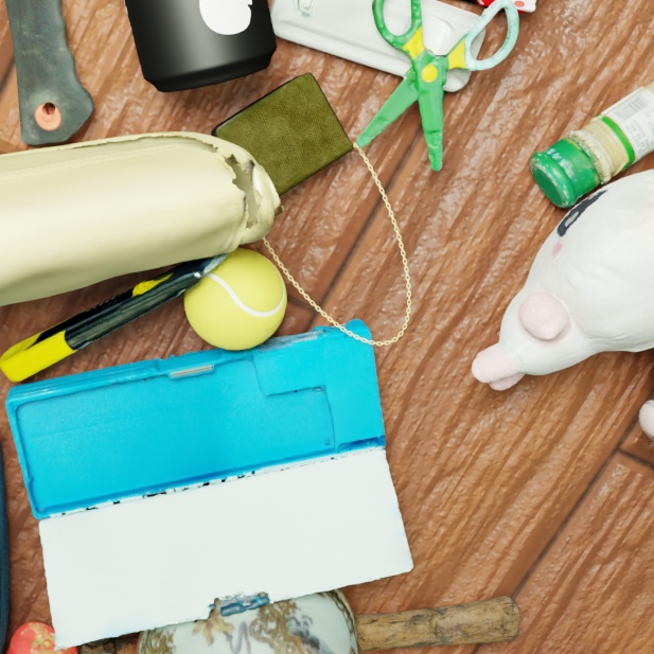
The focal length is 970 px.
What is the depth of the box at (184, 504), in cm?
65.4
